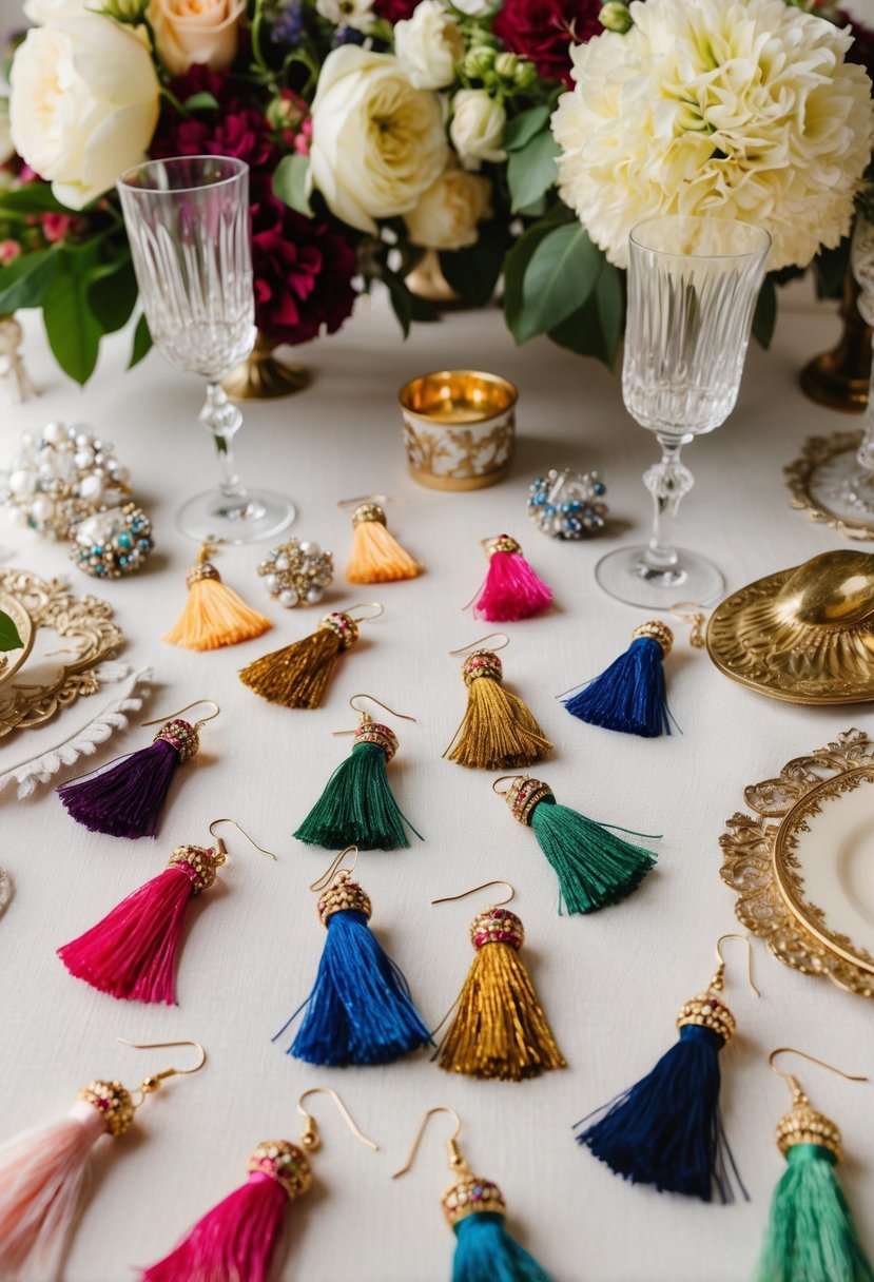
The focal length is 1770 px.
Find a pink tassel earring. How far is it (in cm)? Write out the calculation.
Position in the image: (148, 927)
Endpoints: (96, 989), (237, 824)
Apparent size = sqrt((237 - 96)**2 + (989 - 824)**2) = 217 px
True size ~ 7.2 cm
Distance = focal length * true size / apparent size = 1770 * 7.2 / 217 = 58.7 cm
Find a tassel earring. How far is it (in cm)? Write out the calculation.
Position in the image: (677, 1107)
Endpoints: (648, 1183), (738, 935)
Apparent size = sqrt((738 - 648)**2 + (1183 - 935)**2) = 264 px
True size ~ 7.9 cm
Distance = focal length * true size / apparent size = 1770 * 7.9 / 264 = 53.0 cm
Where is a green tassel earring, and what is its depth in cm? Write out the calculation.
Position in the image: (361, 794)
Endpoints: (348, 845), (381, 702)
Apparent size = sqrt((381 - 348)**2 + (845 - 702)**2) = 147 px
True size ~ 5.2 cm
Distance = focal length * true size / apparent size = 1770 * 5.2 / 147 = 62.6 cm
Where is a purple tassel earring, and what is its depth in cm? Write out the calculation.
Position in the image: (135, 781)
Endpoints: (83, 826), (218, 706)
Apparent size = sqrt((218 - 83)**2 + (826 - 706)**2) = 181 px
True size ~ 6.5 cm
Distance = focal length * true size / apparent size = 1770 * 6.5 / 181 = 63.6 cm
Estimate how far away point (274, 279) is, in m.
0.85
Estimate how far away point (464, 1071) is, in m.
0.55
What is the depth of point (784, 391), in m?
0.92
